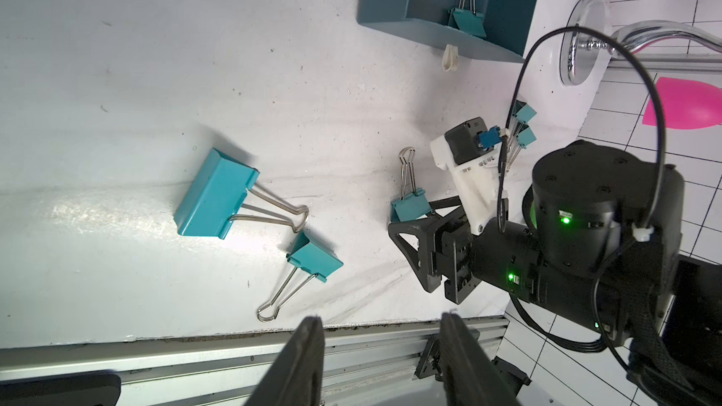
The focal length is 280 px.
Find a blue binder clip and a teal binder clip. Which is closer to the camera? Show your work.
Blue binder clip: pixel (311, 258), depth ~ 25.7 cm
Teal binder clip: pixel (412, 205), depth ~ 32.8 cm
Comparison: 25.7 < 32.8
Closer to the camera: blue binder clip
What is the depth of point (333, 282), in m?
0.303
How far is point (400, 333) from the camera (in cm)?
42.1
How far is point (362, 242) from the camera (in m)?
0.317
